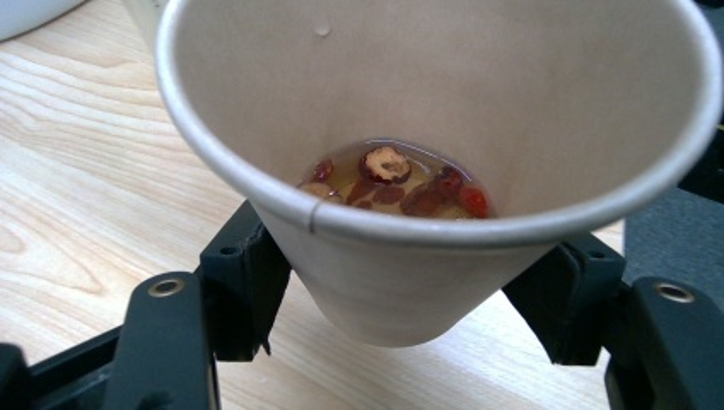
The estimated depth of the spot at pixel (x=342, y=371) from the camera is 15.7 cm.
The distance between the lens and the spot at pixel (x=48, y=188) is 19.6 cm.
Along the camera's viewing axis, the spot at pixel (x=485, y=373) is 16.0 cm out.
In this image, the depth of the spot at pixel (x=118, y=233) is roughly 18.5 cm.
